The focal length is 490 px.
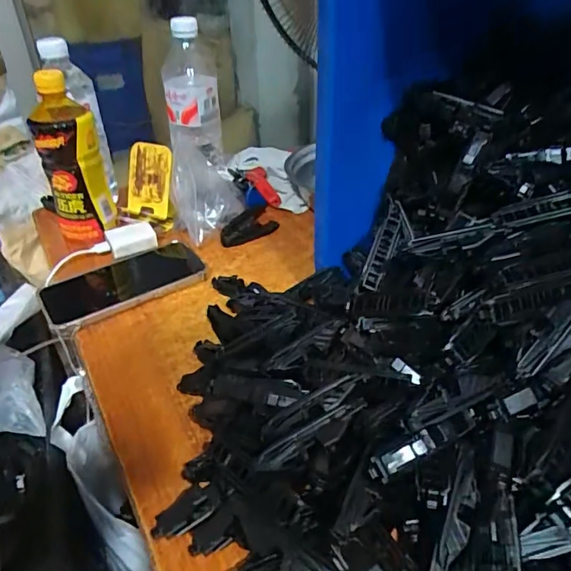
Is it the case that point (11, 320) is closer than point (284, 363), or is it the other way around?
point (284, 363)

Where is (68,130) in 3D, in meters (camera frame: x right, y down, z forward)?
(-0.232, -0.166, 0.525)

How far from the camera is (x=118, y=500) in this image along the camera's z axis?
2.636ft

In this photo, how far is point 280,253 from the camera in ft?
1.917

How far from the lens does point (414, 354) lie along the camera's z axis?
1.103 ft

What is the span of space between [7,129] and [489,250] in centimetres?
126.9

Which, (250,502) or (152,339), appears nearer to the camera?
(250,502)

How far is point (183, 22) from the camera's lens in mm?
582

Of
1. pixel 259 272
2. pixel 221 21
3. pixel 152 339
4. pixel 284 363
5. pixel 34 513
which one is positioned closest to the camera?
pixel 284 363

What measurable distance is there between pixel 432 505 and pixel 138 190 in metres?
0.507

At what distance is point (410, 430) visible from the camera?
28.7 cm

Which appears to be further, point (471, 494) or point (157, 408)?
point (157, 408)

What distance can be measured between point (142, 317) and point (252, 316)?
0.126 meters

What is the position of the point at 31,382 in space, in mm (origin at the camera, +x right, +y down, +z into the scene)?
(-421, 160, 813)

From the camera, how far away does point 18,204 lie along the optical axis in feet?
2.770

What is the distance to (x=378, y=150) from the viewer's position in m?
0.478

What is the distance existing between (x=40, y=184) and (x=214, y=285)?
59.1 centimetres

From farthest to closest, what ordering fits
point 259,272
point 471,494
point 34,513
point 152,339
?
point 34,513 → point 259,272 → point 152,339 → point 471,494

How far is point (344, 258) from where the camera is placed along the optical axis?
1.573ft

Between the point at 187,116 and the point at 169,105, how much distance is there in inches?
1.12

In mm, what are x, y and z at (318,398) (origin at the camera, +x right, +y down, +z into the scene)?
(22, 75, 324)

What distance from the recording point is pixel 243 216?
630 mm

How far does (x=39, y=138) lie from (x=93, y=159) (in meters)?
0.060
